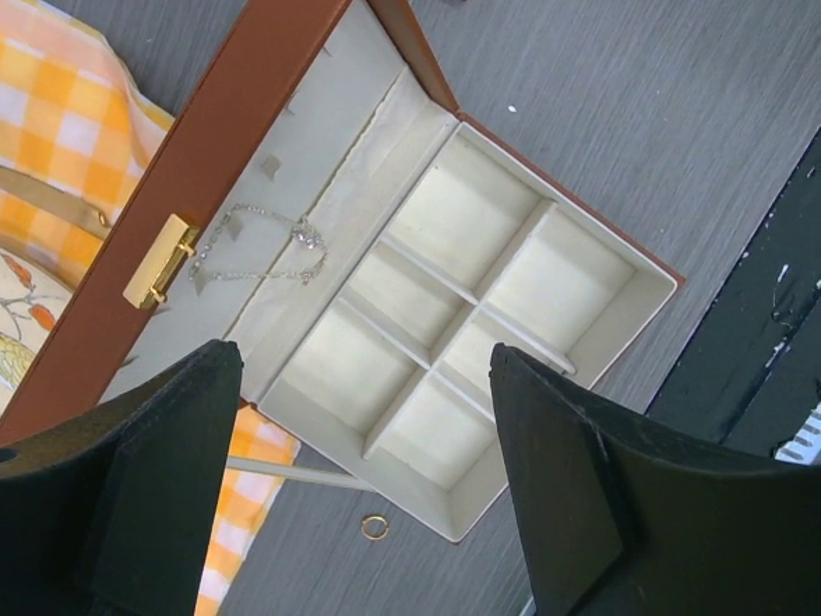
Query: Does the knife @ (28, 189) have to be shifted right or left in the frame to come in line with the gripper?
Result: Right
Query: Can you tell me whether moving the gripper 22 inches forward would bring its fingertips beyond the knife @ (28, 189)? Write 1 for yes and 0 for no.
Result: 1
